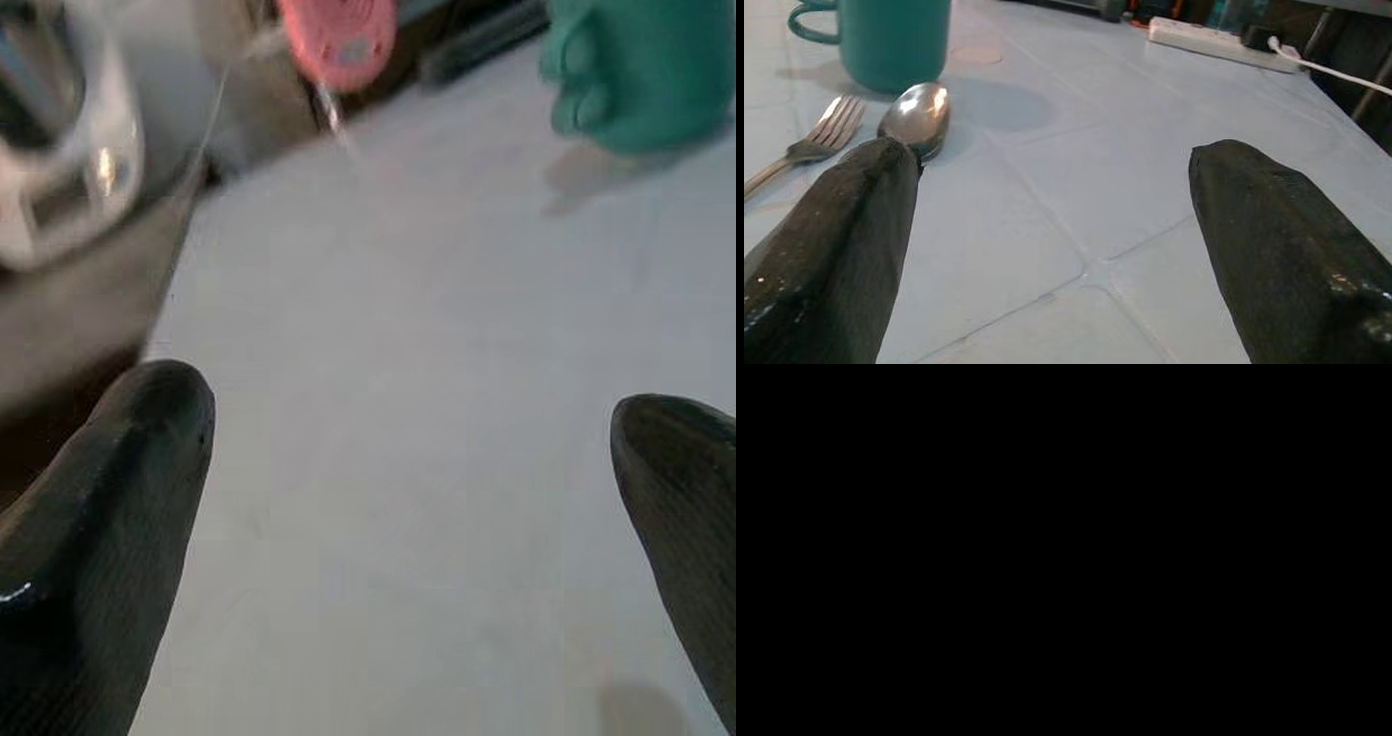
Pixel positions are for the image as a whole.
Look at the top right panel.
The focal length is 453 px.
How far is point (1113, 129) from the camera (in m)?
0.333
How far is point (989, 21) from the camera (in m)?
0.555
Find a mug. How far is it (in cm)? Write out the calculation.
Location: (892, 13)
Edges: (793, 10), (948, 24)
Size in pixels = √((948 − 793)² + (24 − 10)²) = 156 px
True size ≈ 10.3 cm
Distance from the camera = focal length × true size ÷ size in pixels = 453 × 10.3 ÷ 156 = 29.9 cm
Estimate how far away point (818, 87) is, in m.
0.321
